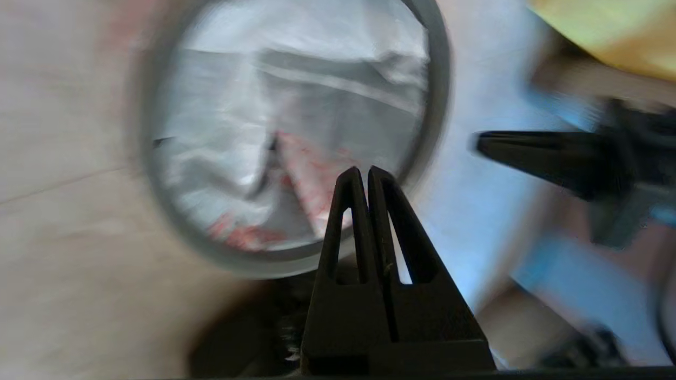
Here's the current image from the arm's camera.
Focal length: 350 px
Prompt: Which is closer to the camera if you compare the surface at x=85, y=232 and the surface at x=484, y=229?
Response: The surface at x=85, y=232

Prompt: What's the range from the camera to the surface at x=452, y=231? Measure in centimeters.
Response: ~102 cm

Prompt: the camera and the surface at x=74, y=107 more than 20 cm apart? True or false?
Response: True

Prompt: How far would I have to move to get from the surface at x=484, y=229 to the surface at x=452, y=231 in a straight line? Measure in centimeters.
Response: ~16 cm

Prompt: Depth of the surface at x=52, y=353 from the viewer? Measure in centimeters.
Response: ~56 cm

